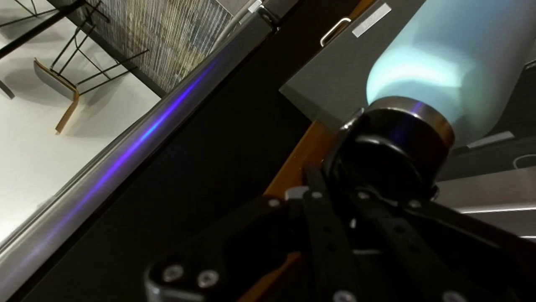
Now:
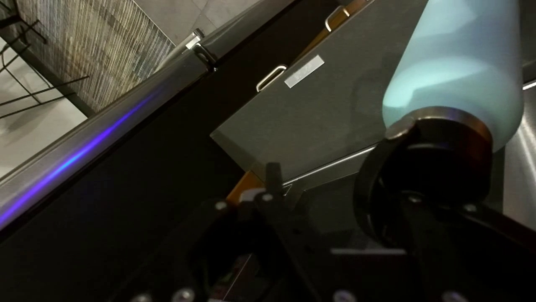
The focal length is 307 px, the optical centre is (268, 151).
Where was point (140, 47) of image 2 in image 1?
[194, 16]
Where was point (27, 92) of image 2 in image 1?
[98, 70]
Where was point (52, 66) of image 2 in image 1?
[115, 43]
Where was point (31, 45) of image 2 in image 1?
[96, 26]
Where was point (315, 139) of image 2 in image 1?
hidden
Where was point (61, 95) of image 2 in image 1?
[126, 70]
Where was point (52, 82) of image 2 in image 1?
[117, 58]
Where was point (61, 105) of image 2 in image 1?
[127, 79]
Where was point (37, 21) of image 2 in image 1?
[99, 2]
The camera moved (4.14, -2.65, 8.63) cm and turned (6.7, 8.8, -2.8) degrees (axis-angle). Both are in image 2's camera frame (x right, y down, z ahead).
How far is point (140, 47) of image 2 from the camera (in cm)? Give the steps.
In image 1: (194, 16)
Lens distortion: small
Without the rotation = (194, 16) rotated by (-6.7, -8.8, 2.8) degrees = (152, 47)
Shift in x = 152 - 140 = 12 px
Pixels from centre = 152 - 268 = -116 px
Depth = (focal length × move right - pixels from centre × move ahead) / shift = (307 × 4.14 - (-116) × 8.63) / 12 = (1270.98 - (-1001.08)) / 12 = 2272.06 / 12 = 189.3 cm
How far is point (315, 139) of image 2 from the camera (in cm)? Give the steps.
In image 1: hidden, so can't triangulate
Estimated depth ≈ 52.2 cm
